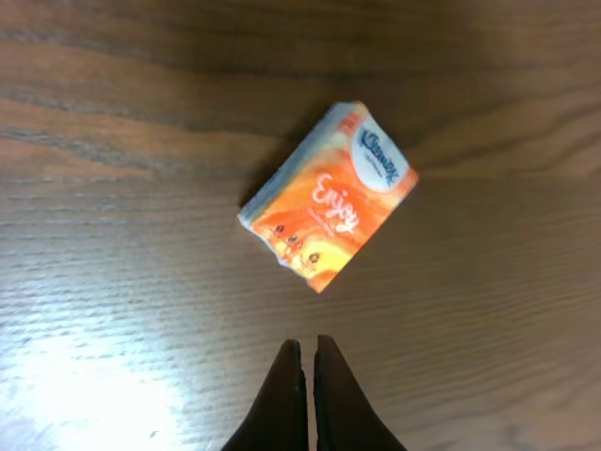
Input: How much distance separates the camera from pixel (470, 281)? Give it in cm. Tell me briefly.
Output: It's roughly 25.7 cm from the lens.
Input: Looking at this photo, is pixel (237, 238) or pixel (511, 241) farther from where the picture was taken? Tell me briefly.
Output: Pixel (511, 241), it's more distant.
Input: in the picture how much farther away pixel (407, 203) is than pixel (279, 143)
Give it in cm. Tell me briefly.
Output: Around 3.3 cm deeper.
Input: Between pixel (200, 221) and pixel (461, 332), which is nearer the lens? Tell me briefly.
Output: pixel (200, 221)
